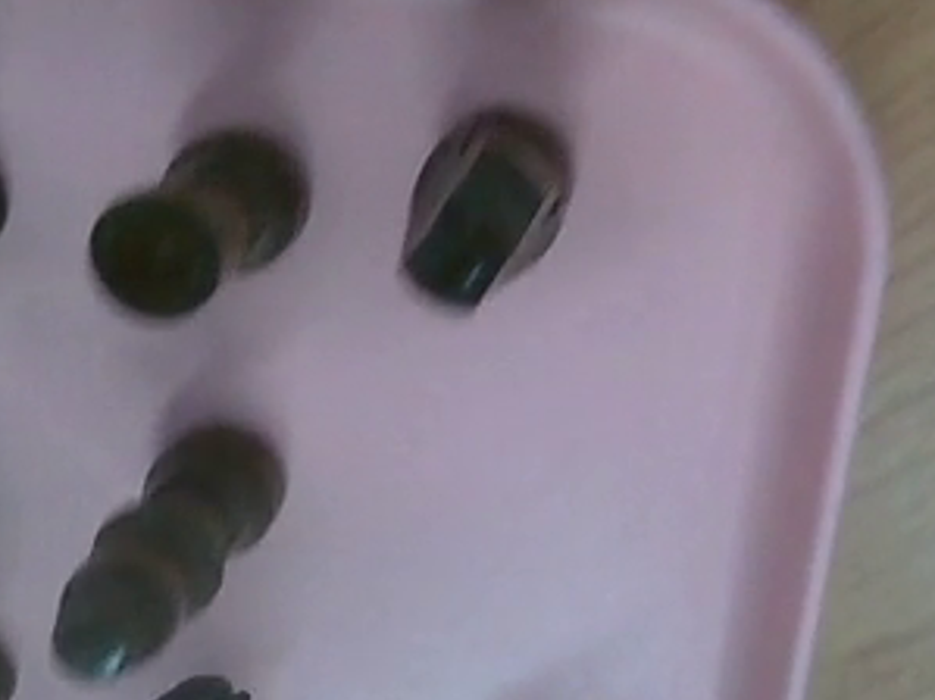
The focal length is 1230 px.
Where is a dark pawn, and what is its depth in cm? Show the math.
Pixel: (151, 573)
Endpoints: (116, 515), (215, 597)
Apparent span = √((215 - 116)² + (597 - 515)²) = 129 px
Physical span ≈ 1.4 cm
Depth = focal length × physical span / apparent span = 1230 × 1.4 / 129 = 13.3 cm
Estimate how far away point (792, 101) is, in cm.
14.0
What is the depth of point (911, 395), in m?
0.158
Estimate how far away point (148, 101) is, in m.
0.145
